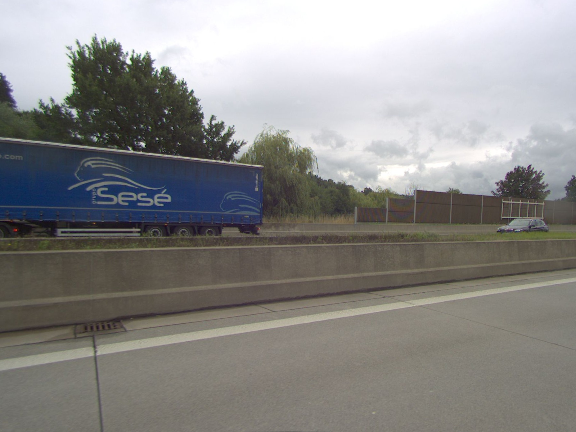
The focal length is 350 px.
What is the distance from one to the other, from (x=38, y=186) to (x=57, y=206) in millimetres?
1004

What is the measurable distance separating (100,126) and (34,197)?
15.5m

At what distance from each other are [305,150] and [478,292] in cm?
3487

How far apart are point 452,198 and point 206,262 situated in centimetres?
4012

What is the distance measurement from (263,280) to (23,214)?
501 inches

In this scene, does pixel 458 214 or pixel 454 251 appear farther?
pixel 458 214

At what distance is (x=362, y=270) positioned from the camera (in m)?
7.65

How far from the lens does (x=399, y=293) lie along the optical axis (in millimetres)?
6840

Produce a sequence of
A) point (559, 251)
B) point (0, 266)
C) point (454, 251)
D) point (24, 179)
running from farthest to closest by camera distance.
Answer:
1. point (24, 179)
2. point (559, 251)
3. point (454, 251)
4. point (0, 266)

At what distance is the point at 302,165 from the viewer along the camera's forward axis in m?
40.7

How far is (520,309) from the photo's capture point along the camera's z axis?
233 inches

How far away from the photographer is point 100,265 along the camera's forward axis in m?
5.19

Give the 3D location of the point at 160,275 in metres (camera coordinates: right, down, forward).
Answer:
(-2.00, 0.89, 5.56)

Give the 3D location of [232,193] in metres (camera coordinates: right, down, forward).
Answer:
(-2.89, -1.14, 18.59)

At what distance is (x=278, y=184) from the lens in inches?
787

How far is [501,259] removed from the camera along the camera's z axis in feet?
34.1

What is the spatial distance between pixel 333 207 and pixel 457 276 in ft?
134

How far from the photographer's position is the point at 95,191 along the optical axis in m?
15.5

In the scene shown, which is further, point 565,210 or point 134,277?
point 565,210

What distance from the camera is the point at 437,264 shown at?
354 inches

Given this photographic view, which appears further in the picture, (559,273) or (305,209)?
(305,209)

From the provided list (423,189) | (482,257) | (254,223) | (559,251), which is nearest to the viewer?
(482,257)

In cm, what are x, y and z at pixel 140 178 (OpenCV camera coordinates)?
(-677, -166, 1636)
